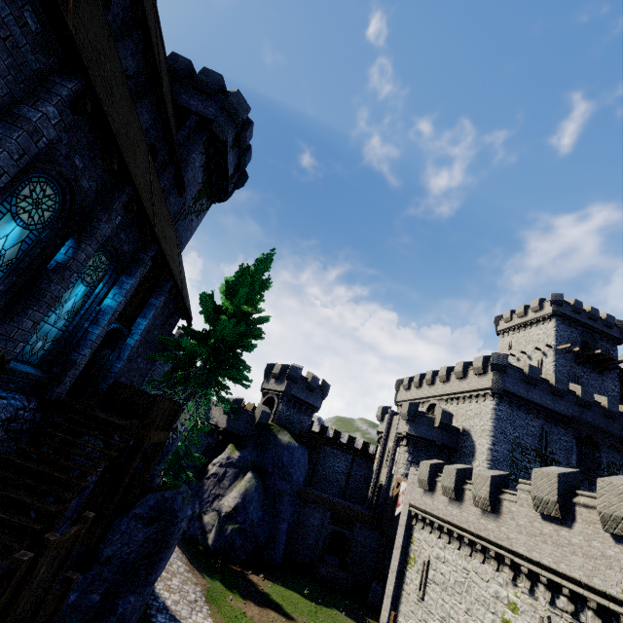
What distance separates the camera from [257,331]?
54.6 feet

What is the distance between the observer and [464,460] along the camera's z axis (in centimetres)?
2969

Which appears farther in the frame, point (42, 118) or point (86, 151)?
point (86, 151)

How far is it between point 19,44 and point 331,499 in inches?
1360

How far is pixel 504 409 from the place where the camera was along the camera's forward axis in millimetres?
28953

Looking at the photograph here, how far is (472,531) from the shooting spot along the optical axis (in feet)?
58.0

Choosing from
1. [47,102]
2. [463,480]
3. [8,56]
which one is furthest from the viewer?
[463,480]

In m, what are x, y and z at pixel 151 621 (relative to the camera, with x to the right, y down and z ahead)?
(-7.47, 14.47, 14.54)

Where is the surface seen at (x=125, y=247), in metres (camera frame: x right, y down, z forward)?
(-6.12, -2.09, 10.23)

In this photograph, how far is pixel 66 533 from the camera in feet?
13.6

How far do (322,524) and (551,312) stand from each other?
3916cm

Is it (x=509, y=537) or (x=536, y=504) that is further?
(x=509, y=537)

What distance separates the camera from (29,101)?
5.45 meters

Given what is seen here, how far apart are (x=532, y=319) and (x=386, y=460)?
2958 cm

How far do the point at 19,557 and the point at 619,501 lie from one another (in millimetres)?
17258

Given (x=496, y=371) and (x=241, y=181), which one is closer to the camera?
(x=241, y=181)

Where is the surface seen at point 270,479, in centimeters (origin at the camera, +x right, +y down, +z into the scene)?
(-390, 1582, 2934)

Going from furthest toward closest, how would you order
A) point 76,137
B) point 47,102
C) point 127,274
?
point 127,274 → point 76,137 → point 47,102

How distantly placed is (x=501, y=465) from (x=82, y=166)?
33922 millimetres

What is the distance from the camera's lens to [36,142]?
553 centimetres

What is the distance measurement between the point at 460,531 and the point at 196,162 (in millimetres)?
27625

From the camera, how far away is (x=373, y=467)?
39.0 meters

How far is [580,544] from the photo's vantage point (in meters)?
12.6
